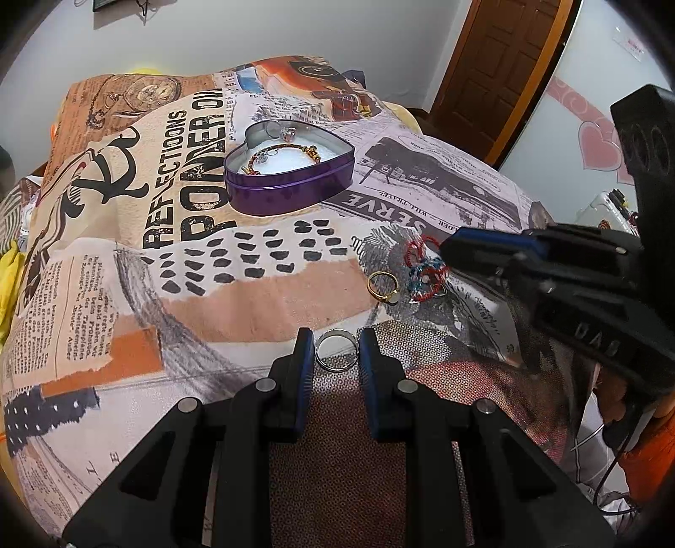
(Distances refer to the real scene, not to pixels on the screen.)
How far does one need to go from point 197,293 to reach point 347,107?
14.73 inches

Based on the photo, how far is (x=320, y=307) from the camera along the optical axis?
13.9cm

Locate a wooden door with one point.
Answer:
(498, 63)

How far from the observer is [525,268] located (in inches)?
3.53

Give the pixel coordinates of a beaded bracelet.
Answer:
(281, 152)

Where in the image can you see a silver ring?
(336, 355)

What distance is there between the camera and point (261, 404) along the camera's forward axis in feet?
0.225

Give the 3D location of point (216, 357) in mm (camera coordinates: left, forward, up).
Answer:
(51, 95, -35)

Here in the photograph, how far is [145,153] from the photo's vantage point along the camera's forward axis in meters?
0.189

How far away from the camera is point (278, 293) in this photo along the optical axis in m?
0.140

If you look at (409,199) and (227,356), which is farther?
(409,199)

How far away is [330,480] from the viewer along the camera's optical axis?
78 mm

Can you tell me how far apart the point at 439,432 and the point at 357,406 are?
5.6 centimetres

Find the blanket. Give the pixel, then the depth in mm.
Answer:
(126, 252), 123 mm

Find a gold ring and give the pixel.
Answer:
(383, 286)

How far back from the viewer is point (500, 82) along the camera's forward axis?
1.160 metres

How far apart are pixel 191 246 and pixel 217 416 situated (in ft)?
0.390

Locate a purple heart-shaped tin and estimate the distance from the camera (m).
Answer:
(291,177), 0.164 m

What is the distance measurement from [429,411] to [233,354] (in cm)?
8.0

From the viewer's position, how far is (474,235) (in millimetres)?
129

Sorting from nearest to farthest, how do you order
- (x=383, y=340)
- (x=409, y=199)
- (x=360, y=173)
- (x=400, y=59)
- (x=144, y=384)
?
(x=144, y=384) → (x=383, y=340) → (x=409, y=199) → (x=360, y=173) → (x=400, y=59)

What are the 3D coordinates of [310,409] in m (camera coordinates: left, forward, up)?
(0.012, 0.101, -0.059)

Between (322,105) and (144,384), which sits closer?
(144,384)
